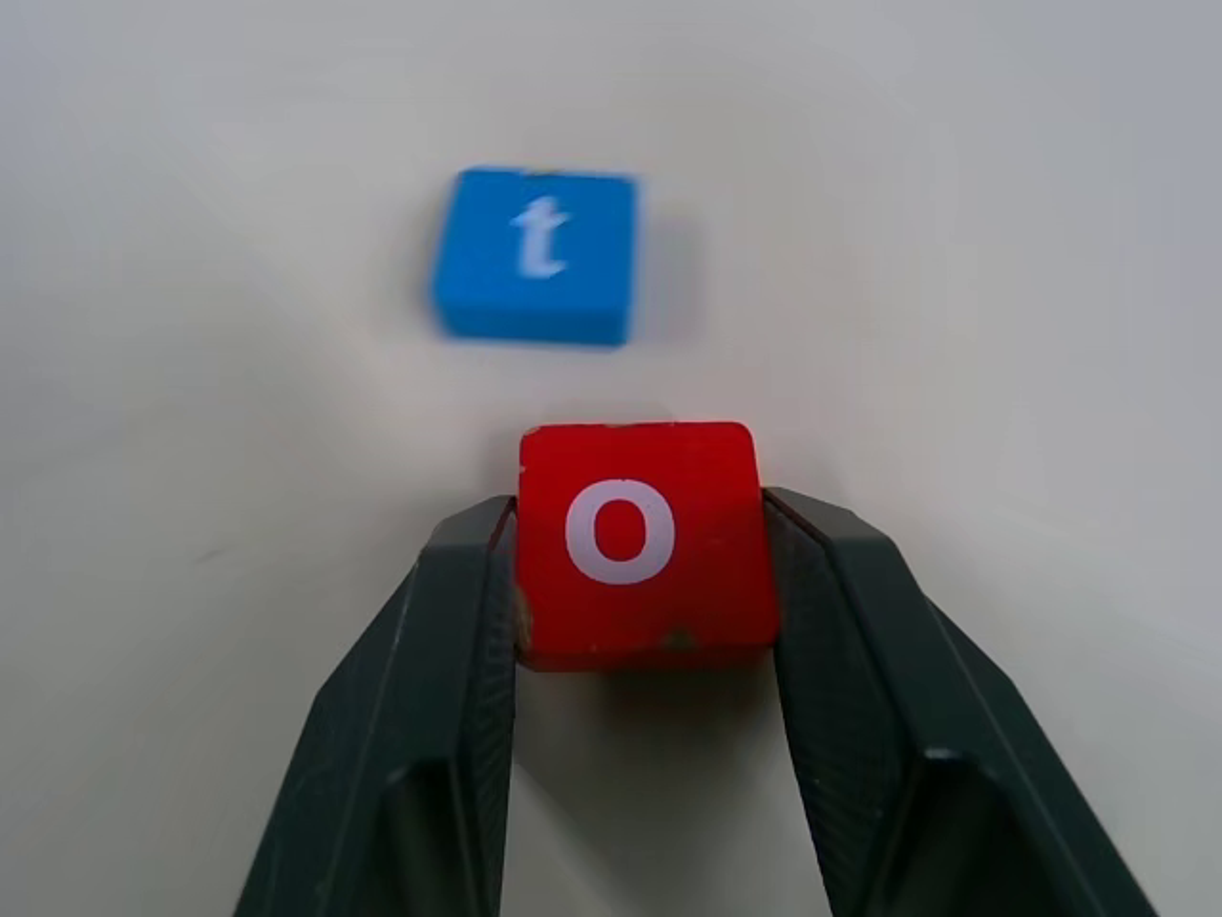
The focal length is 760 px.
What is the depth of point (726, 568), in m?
0.092
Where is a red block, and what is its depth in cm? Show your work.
Location: (642, 539)
Endpoints: (642, 424), (649, 665)
Size in the image = √((649 - 642)² + (665 - 424)²) = 241 px
True size ≈ 3.1 cm
Depth = focal length · true size / size in the image = 760 · 3.1 / 241 = 9.8 cm
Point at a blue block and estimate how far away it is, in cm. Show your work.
Location: (537, 243)
Endpoints: (441, 249), (632, 261)
Size in the image = √((632 - 441)² + (261 - 249)²) = 191 px
True size ≈ 2.9 cm
Depth = focal length · true size / size in the image = 760 · 2.9 / 191 = 11.5 cm
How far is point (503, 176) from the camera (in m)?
0.121
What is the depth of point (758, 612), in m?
0.089
